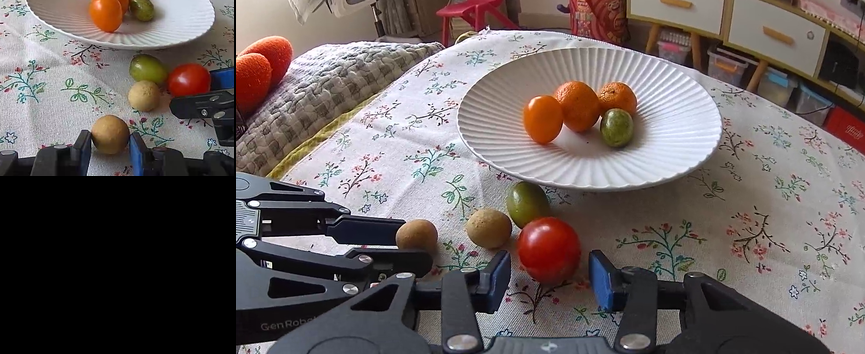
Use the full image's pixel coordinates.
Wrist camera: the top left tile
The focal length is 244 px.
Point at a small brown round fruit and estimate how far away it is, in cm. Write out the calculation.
Position in the image: (110, 135)
Edge pixels: (107, 115), (114, 155)
Apparent span = sqrt((114 - 107)^2 + (155 - 115)^2) = 41 px
Physical span ≈ 2.6 cm
Distance from the camera = focal length * physical span / apparent span = 244 * 2.6 / 41 = 15.5 cm
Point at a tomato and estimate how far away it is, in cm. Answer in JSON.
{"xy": [187, 79], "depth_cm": 19.0}
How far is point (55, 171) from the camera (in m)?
0.084
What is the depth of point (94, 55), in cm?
23.3
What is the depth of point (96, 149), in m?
0.168
